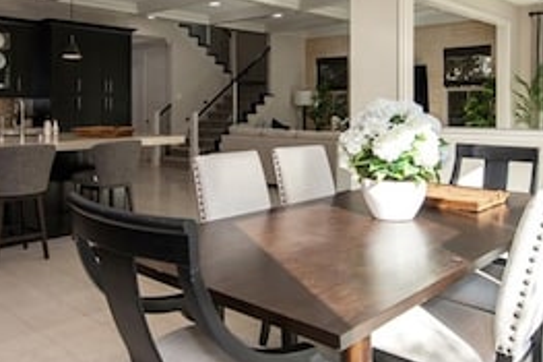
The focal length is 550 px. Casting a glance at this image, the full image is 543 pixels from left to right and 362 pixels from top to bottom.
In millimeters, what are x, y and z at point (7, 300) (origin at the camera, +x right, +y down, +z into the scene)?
(-1655, 725, 3412)

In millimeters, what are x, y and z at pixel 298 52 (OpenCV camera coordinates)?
(569, -2986, 12418)

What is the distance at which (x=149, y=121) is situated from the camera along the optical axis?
10464mm

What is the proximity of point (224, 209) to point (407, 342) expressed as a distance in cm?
98

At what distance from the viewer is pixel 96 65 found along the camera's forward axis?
7858mm

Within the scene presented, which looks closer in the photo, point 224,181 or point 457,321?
point 457,321

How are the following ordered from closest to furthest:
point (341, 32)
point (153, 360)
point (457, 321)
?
point (153, 360) → point (457, 321) → point (341, 32)

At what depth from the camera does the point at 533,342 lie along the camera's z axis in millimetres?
1991

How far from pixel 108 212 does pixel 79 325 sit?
2.10m

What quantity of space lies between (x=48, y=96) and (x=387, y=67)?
15.6 feet

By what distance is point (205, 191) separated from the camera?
96.1 inches

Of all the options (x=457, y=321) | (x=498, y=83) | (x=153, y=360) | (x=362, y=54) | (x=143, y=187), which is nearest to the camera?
(x=153, y=360)

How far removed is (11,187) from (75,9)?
489 cm

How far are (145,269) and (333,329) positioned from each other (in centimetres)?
54

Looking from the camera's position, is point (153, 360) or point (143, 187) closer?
point (153, 360)

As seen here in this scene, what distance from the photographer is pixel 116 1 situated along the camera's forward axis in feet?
26.1

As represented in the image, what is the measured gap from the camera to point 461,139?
5096 millimetres

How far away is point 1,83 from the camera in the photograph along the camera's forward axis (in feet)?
22.7

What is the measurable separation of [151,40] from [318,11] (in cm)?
324

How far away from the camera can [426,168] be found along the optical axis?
238 cm

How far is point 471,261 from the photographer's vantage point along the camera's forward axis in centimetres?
186

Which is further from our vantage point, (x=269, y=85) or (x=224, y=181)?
(x=269, y=85)

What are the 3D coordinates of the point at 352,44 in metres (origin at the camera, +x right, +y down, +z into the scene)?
(0.79, -1.41, 5.53)
